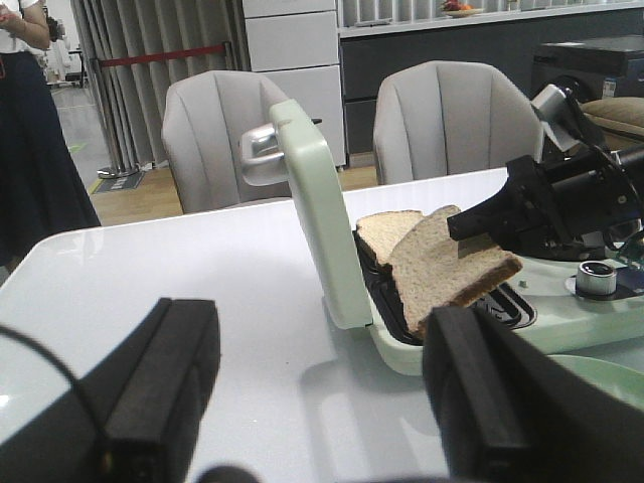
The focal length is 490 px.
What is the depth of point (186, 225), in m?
0.87
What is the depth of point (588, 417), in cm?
7.3
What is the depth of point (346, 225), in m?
0.34
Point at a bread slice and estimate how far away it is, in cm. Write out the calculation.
Position in the image: (439, 271)
Edges: (400, 293), (486, 234)
Span in pixels = sqrt((486 - 400)^2 + (293 - 234)^2) = 104 px
Real span ≈ 9.5 cm
Depth = focal length * real span / span in pixels = 490 * 9.5 / 104 = 44.8 cm
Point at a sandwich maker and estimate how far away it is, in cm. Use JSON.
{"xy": [537, 304], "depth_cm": 46.2}
